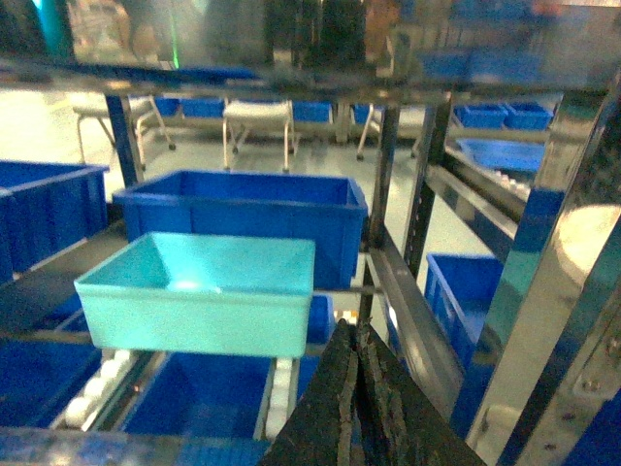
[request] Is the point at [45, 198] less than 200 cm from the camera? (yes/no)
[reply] Yes.
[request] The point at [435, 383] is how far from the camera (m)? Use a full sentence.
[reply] The camera sees the point at [435, 383] at a depth of 0.510 m.
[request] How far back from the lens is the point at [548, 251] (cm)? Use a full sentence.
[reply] The distance from the camera to the point at [548, 251] is 24.5 cm.
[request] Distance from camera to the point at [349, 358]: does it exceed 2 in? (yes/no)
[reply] Yes.
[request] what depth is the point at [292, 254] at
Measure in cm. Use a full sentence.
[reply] The range from the camera to the point at [292, 254] is 74.7 cm.
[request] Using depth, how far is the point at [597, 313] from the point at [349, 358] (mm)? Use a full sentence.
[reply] The segment joining the point at [597, 313] and the point at [349, 358] has a length of 312 mm.
